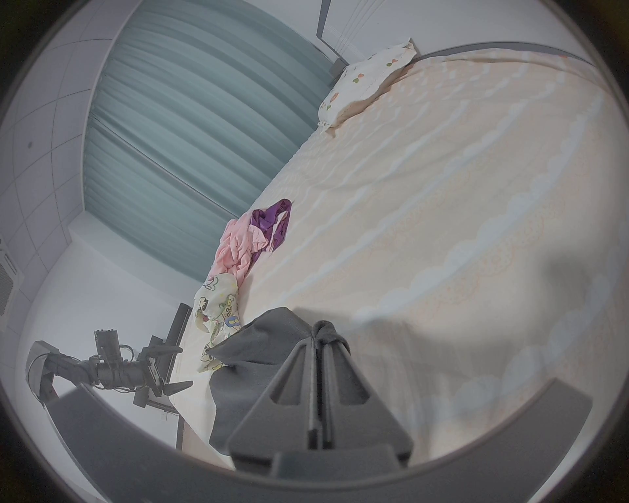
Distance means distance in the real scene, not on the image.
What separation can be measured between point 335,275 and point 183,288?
299.3cm

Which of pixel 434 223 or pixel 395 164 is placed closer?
pixel 434 223

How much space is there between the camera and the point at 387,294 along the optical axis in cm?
12.5

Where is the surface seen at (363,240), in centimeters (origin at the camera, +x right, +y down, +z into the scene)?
(5.3, -1.2, 17.7)

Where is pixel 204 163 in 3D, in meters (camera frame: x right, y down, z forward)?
(-1.046, -0.850, 1.343)

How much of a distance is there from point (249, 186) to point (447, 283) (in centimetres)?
176.6

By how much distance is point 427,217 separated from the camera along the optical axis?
0.127 m

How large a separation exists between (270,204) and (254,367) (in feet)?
2.016

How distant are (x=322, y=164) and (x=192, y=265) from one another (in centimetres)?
263.6

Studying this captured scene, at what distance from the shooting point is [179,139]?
1.130m

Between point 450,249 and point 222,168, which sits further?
point 222,168

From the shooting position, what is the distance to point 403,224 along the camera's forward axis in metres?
0.144

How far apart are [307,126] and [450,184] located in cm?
149.7

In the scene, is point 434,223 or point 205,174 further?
point 205,174

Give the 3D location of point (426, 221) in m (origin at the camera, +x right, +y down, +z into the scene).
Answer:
(0.096, -0.026, 0.126)

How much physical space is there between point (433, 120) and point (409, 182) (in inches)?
5.13

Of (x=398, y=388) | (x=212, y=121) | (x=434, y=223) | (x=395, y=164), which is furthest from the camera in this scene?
(x=212, y=121)

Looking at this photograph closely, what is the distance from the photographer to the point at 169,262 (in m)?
2.167

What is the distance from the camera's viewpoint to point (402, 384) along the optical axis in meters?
0.081

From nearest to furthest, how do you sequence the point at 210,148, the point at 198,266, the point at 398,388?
1. the point at 398,388
2. the point at 210,148
3. the point at 198,266

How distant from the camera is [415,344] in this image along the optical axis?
0.090m

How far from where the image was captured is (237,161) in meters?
1.376

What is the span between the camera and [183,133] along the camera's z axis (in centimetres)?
110.7
